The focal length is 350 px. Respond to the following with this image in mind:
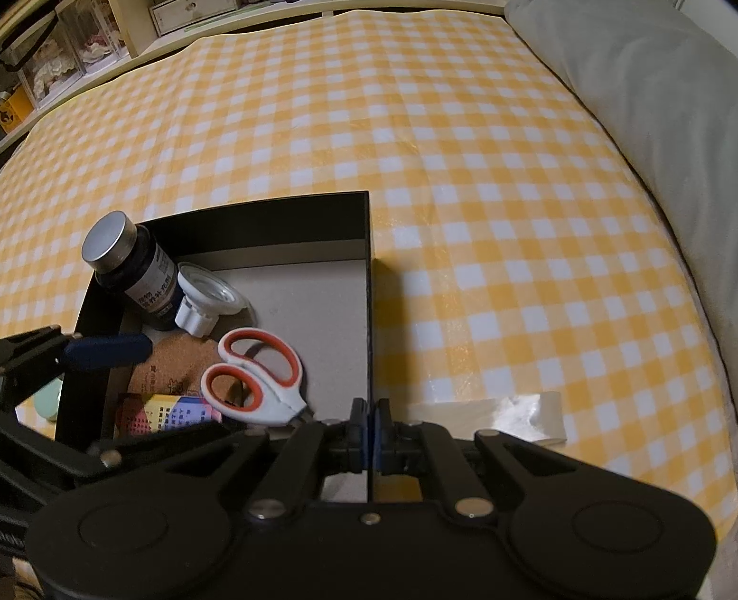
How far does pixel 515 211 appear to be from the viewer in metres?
0.268

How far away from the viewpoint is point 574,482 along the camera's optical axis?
55mm

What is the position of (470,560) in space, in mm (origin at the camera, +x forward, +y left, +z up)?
(41, -15, -39)

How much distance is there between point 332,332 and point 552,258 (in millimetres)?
176

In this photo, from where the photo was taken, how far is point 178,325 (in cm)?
21.2

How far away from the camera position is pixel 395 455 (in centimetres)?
8.7

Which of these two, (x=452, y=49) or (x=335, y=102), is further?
(x=452, y=49)

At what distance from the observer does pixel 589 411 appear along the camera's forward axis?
0.194 m

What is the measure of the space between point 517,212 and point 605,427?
7.12 inches

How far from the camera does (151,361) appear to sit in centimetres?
21.9

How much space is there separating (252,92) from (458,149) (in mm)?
252

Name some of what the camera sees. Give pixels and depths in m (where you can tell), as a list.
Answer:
- printed colourful packet (176, 412): 0.181 m
- cork-brown card (176, 365): 0.217 m
- black box (368, 256)
- yellow-and-white checked cloth (461, 132): 0.307 m
- grey pillow (650, 108)
- white round fitting (204, 294): 0.201 m

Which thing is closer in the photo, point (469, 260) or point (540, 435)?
point (540, 435)

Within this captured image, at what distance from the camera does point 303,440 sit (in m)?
0.083

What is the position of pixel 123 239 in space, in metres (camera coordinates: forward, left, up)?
(0.172, 0.147, 0.038)

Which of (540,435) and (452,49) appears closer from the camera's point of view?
(540,435)

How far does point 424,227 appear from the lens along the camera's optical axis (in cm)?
26.2

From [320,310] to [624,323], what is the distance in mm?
230
